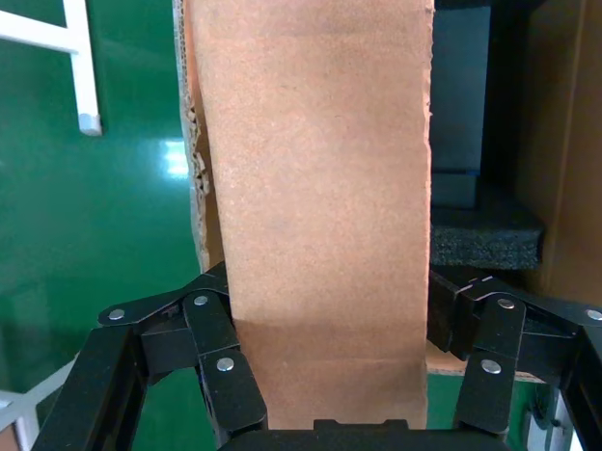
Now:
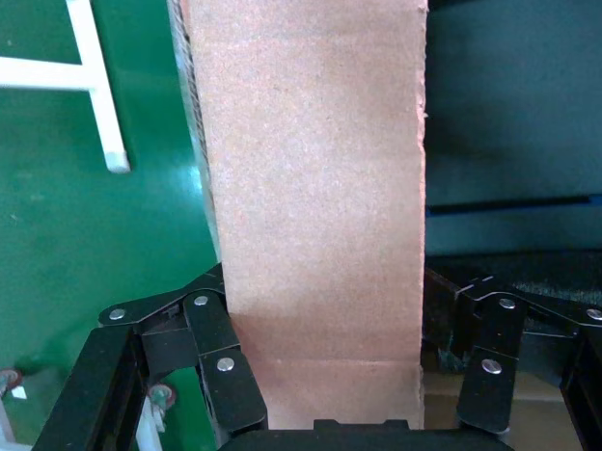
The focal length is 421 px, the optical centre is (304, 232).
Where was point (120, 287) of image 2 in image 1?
[77, 247]
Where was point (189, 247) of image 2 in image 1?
[150, 214]
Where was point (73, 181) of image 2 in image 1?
[43, 139]
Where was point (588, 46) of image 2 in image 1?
[472, 58]
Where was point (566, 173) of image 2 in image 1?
[452, 152]
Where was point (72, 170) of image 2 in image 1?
[44, 127]
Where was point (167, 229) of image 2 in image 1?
[131, 195]
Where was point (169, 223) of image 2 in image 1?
[133, 189]
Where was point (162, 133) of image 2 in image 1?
[137, 103]
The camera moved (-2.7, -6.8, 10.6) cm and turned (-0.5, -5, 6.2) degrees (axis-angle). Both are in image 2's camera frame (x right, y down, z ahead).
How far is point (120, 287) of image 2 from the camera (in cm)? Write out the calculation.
Same point in image 1: (77, 247)
Lens distortion: small
With the camera's turn undone = (77, 247) rotated by (0.5, 5, -6.2) degrees = (125, 264)
Disparity in y = 264 - 287 = -23 px
Pixels from centre = 264 - 232 = 32 px
Depth = (focal length · move down - pixels from centre · move ahead) / disparity = (421 · (-6.8) - 32 · 10.6) / (-23) = (-2862.8 - 339.2) / (-23) = -3202 / (-23) = 139.2 cm
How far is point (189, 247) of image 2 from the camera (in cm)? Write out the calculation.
Same point in image 1: (150, 214)
Lens distortion: small
With the camera's turn undone = (150, 214) rotated by (0.5, 5, -6.2) degrees = (189, 225)
Disparity in y = 225 - 247 = -22 px
Pixels from centre = 225 - 232 = -7 px
Depth = (focal length · move down - pixels from centre · move ahead) / disparity = (421 · (-6.8) - (-7) · 10.6) / (-22) = (-2862.8 - (-74.2)) / (-22) = -2788.6 / (-22) = 126.8 cm
